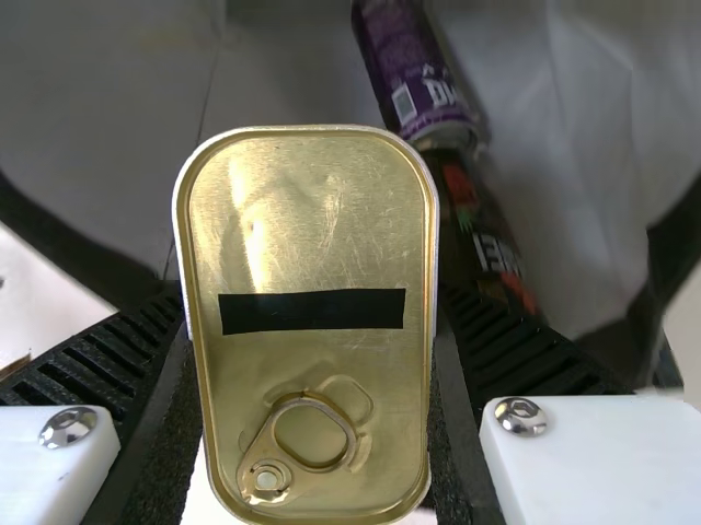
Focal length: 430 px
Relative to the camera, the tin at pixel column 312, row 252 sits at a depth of 91 millimetres.
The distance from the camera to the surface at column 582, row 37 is 328 millimetres.
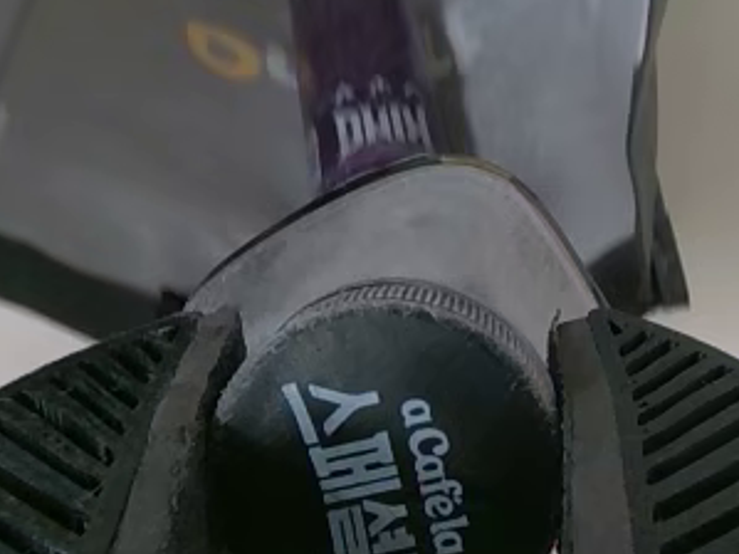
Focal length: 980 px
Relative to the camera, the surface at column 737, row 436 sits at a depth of 89 millimetres.
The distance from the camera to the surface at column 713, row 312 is 398 millimetres.
